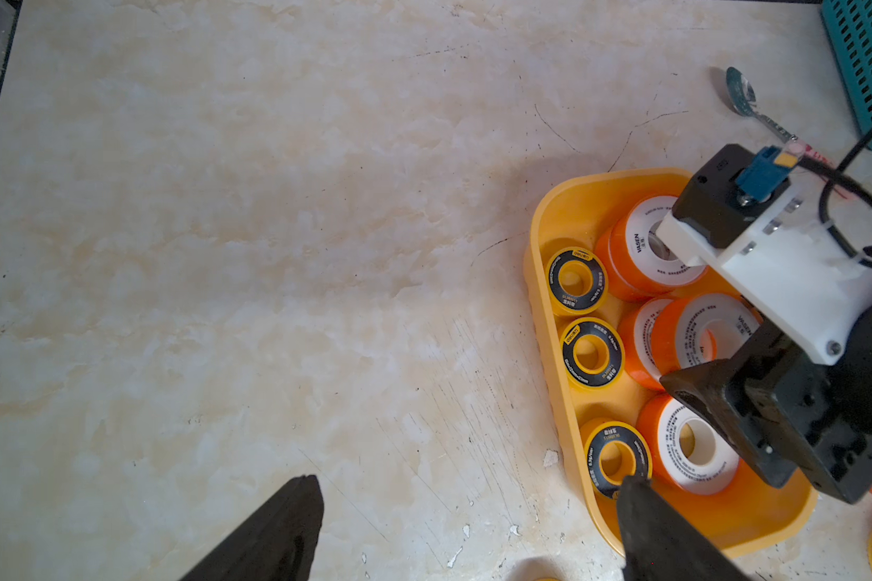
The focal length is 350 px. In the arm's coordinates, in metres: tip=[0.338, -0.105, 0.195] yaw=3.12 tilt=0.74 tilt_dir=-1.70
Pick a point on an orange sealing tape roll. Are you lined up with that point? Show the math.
Orange sealing tape roll: pixel (637, 323)
Where the gripper would land, going straight down: (437, 439)
Offset right in the picture ≈ 0.153 m
Offset up in the picture ≈ 0.079 m
Picture right, in the arm's axes = (cos(yaw), sin(yaw)) = (cos(3.12), sin(3.12)) = (-1.000, 0.022)
Picture up, in the arm's axes = (-sin(yaw), cos(yaw)) = (-0.022, -1.000)
Move = offset right × picture right + offset up × picture up = 0.153 × (-1.000, 0.022) + 0.079 × (-0.022, -1.000) = (-0.155, -0.076) m
Target = tip + move = (0.338, -0.105) + (-0.155, -0.076) = (0.183, -0.181) m
Distance to move = √((-0.155)² + (-0.076)²) = 0.173 m
Lined up (within 0.02 m)? 0.173 ≥ 0.02, so no
